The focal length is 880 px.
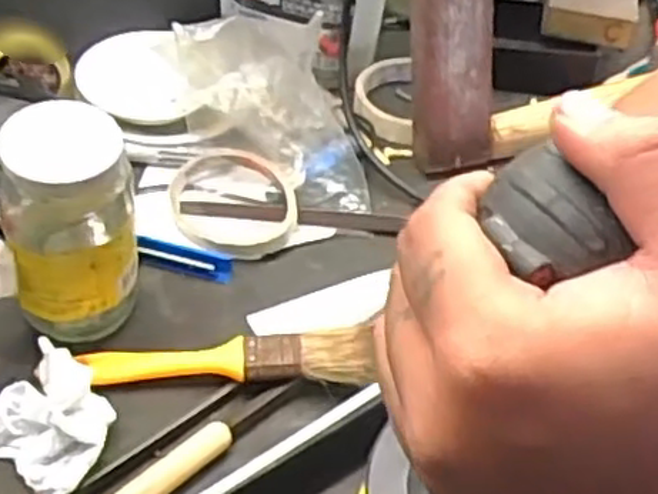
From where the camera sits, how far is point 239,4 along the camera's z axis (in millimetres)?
687

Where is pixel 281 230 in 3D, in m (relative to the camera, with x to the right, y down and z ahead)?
(-0.032, -0.011, 0.594)

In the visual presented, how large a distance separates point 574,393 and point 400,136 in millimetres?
475

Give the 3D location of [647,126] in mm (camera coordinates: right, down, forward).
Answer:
(79, -30, 218)

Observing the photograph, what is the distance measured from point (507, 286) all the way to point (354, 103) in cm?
48.5

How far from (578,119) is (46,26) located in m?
0.50

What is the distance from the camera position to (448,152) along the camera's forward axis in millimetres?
640

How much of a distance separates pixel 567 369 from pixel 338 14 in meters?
0.50

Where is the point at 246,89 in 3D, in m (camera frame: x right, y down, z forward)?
(-0.058, -0.110, 0.615)

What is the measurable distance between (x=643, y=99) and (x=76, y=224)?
0.971 feet

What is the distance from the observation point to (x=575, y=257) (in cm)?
22.8

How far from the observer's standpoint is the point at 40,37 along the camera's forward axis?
0.62 metres

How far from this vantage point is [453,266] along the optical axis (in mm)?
225

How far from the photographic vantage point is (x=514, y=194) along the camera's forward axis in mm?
242

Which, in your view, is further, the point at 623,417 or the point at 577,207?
the point at 577,207

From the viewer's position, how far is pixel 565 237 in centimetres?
23.1

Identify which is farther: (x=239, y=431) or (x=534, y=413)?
(x=239, y=431)

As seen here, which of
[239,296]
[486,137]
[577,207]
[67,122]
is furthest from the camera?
[486,137]

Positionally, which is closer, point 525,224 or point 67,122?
point 525,224

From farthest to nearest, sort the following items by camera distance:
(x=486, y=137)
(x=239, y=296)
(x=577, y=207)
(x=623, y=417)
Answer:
(x=486, y=137) > (x=239, y=296) > (x=577, y=207) > (x=623, y=417)

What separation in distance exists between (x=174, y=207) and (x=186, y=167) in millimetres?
31

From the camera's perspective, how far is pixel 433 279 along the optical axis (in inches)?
8.92

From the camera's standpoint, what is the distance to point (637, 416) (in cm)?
20.3
